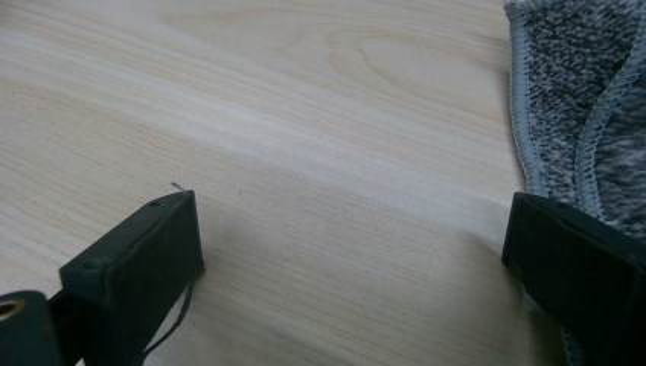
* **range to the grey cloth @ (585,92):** 0.110 m
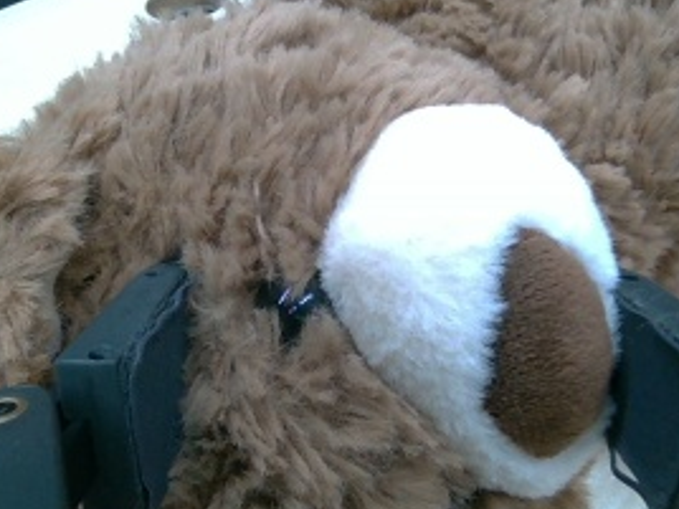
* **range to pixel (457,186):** 0.082 m
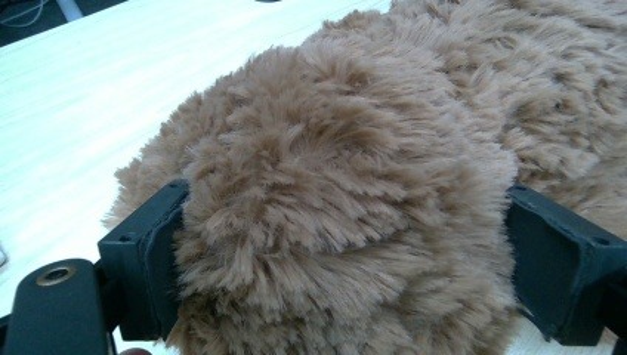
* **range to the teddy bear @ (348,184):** 0.068 m
